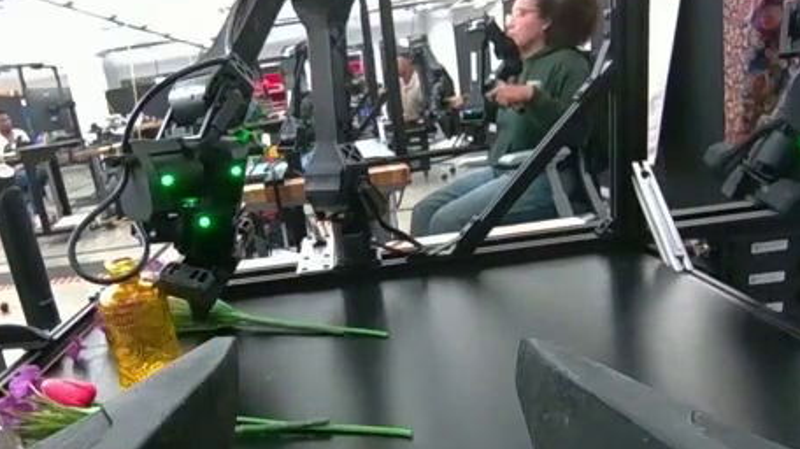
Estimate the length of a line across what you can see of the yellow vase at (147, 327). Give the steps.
Physical size ≈ 6.2 cm
Endpoints: (107, 339), (171, 320)
Size in the image = √((171 - 107)² + (339 - 320)²) = 67 px
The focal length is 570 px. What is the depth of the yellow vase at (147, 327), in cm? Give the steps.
Distance = focal length × physical size / size in the image = 570 × 6.2 / 67 = 52.7 cm
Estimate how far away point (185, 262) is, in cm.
60.3
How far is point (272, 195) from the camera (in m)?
1.830
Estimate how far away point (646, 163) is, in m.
0.716
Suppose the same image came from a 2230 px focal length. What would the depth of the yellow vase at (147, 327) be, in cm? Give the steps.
Distance = focal length × physical size / size in the image = 2230 × 6.2 / 67 = 206.4 cm
